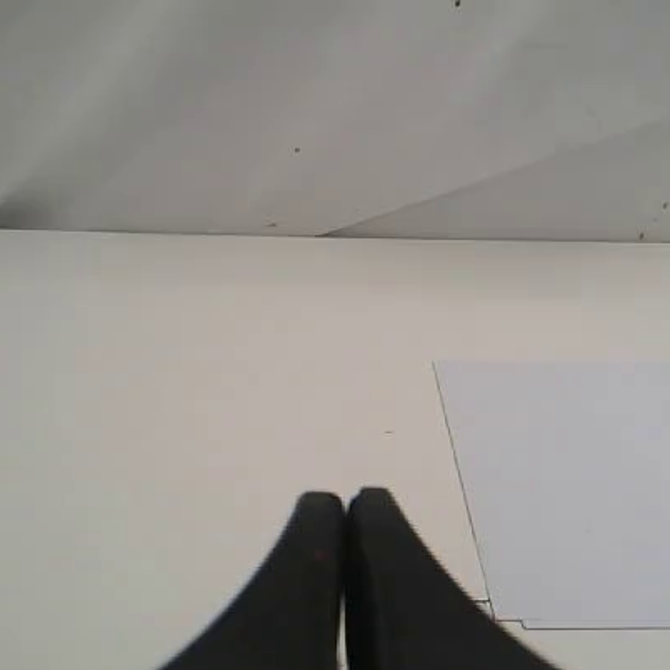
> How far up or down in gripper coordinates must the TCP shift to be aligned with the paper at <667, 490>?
down 0.15 m
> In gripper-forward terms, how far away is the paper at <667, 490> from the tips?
about 0.29 m
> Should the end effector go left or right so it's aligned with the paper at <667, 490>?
right
